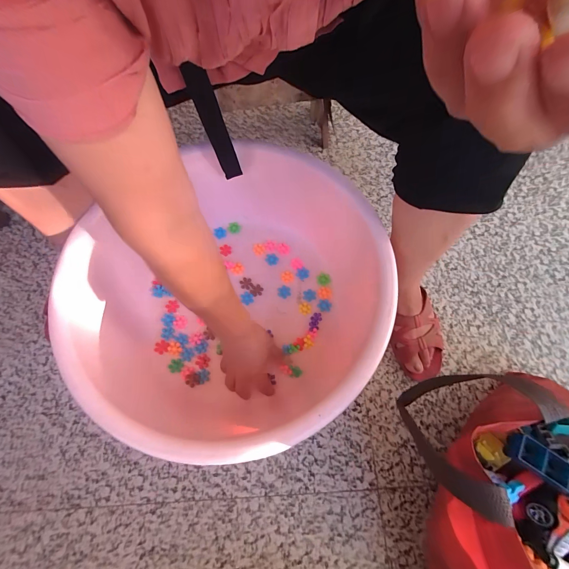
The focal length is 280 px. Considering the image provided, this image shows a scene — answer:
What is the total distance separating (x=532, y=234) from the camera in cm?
62.4

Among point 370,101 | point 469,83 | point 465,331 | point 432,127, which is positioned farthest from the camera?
point 465,331

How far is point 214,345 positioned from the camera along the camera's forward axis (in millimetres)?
536

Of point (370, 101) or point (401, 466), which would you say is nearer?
point (370, 101)

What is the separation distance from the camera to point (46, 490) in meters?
0.459

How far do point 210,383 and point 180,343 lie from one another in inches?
3.63

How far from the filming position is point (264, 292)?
0.566 meters

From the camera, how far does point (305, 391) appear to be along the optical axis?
497mm

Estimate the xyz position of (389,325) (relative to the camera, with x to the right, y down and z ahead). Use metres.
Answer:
(0.142, 0.055, 0.379)

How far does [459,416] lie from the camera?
49.3 cm

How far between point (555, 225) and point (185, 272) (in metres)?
0.799

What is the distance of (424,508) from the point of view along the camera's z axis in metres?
0.447

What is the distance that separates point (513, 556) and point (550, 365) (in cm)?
45.0

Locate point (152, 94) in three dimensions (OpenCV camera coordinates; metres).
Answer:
(-0.098, -0.141, 0.208)

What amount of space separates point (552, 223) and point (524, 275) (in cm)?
16.1

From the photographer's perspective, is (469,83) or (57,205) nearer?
(469,83)

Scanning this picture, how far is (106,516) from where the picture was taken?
1.458 ft

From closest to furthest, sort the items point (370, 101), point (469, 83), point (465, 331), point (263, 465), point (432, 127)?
point (469, 83), point (432, 127), point (370, 101), point (263, 465), point (465, 331)

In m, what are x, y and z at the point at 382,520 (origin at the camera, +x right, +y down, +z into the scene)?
(0.154, 0.370, 0.441)

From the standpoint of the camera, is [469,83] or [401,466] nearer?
[469,83]

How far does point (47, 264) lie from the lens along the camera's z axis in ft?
1.961

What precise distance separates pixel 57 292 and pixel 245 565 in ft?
1.603

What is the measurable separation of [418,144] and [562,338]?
50.2cm
